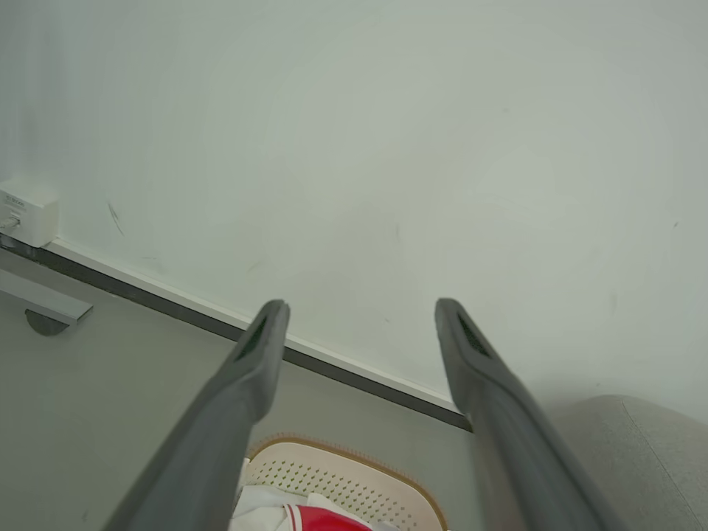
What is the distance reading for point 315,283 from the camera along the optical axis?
67.4 cm

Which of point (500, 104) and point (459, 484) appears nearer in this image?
point (500, 104)

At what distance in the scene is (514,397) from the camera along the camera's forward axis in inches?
2.79

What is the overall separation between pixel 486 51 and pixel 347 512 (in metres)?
0.669

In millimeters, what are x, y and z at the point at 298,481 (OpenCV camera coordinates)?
(-80, 311, 494)

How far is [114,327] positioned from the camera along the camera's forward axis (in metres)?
0.647

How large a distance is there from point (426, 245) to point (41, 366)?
0.653m

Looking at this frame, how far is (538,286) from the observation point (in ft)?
2.124

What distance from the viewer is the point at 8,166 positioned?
59.9 cm

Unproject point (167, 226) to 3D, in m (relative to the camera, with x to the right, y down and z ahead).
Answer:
(-0.335, -0.069, 0.638)

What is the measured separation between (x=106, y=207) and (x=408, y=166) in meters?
0.529

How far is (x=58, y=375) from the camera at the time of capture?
0.536 metres

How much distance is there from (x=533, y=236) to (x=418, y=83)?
310 mm

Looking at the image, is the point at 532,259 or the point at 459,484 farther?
the point at 459,484

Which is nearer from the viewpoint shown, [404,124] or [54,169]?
[404,124]

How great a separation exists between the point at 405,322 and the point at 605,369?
1.436 ft

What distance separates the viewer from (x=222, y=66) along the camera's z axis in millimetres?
515

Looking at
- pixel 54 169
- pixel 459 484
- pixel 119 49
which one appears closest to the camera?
pixel 119 49

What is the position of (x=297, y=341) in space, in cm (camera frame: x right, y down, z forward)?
(-11.6, 15.6, 73.0)

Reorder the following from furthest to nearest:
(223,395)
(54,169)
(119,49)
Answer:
1. (54,169)
2. (119,49)
3. (223,395)

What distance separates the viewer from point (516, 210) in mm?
586

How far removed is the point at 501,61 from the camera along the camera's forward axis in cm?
49.2

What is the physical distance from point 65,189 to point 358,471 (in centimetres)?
67.9
